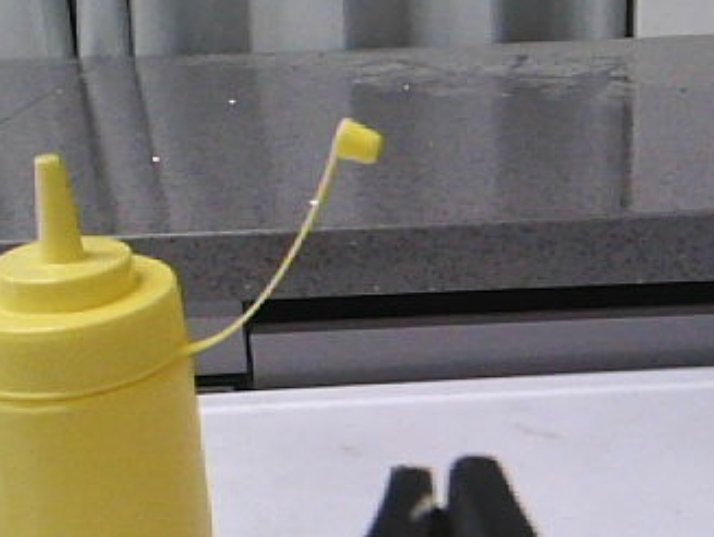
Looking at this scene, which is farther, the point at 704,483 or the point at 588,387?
the point at 588,387

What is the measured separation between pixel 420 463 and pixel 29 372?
270mm

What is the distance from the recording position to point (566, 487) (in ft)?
1.629

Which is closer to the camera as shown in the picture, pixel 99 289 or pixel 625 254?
pixel 99 289

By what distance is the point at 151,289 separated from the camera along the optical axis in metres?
0.315

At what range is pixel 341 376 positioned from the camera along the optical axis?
0.617 m

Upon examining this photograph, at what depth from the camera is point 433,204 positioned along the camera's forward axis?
0.604 meters

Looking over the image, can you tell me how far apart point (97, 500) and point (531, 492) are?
244mm

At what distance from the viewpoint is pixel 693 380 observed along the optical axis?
583 mm

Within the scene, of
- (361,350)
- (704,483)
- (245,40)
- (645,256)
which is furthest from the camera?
(245,40)

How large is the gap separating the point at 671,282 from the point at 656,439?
0.118 metres

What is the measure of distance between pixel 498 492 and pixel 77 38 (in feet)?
3.753

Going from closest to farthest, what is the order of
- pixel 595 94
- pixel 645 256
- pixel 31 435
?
1. pixel 31 435
2. pixel 645 256
3. pixel 595 94

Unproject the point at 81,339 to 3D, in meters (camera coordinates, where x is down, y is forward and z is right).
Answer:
(0.019, 0.294, -0.073)

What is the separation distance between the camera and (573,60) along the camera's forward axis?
3.339 feet

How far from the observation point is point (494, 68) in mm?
988

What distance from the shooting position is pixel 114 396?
301 mm

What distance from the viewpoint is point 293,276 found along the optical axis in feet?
1.904

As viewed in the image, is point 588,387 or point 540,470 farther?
point 588,387

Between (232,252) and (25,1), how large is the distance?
68.5 cm

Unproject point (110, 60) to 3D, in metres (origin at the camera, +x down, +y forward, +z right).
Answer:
(-0.214, 1.129, -0.252)

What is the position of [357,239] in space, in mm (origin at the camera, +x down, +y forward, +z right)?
(-16, 571, 0)

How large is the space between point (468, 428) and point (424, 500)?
0.456 m
